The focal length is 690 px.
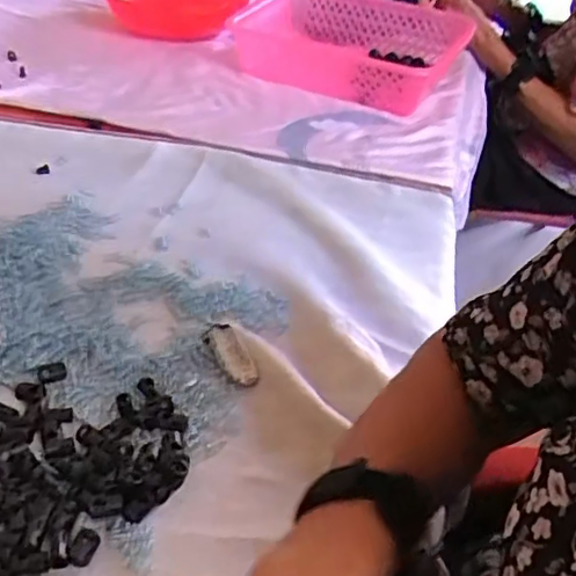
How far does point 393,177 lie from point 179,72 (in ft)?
1.211

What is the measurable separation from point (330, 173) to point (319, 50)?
35.4cm

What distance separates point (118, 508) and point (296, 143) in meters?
0.525

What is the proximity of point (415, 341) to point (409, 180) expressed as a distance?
26.8 centimetres

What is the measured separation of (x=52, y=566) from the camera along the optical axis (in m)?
0.392

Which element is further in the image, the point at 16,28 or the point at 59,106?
the point at 16,28

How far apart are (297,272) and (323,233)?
0.078 m

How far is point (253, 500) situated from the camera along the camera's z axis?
0.438m

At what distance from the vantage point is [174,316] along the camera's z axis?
0.570 metres

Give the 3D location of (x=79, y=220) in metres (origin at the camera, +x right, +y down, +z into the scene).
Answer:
(-0.203, -0.065, 0.672)

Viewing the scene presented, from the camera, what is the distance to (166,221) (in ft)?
2.238

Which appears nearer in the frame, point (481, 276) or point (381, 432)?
point (381, 432)

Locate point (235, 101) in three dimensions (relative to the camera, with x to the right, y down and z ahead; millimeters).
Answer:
(-69, -248, 918)

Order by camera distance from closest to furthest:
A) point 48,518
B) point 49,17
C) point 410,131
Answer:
point 48,518 < point 410,131 < point 49,17

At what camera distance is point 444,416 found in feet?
1.192

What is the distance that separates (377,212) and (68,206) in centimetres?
31.3

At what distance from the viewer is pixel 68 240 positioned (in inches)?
25.39

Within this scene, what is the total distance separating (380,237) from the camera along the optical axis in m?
0.686

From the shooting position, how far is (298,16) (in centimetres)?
106.9

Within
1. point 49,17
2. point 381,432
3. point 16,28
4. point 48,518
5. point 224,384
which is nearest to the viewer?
point 381,432

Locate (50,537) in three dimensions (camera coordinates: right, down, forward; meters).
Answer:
(-0.137, 0.144, 0.400)

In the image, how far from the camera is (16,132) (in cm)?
80.9

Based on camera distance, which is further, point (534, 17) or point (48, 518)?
point (534, 17)
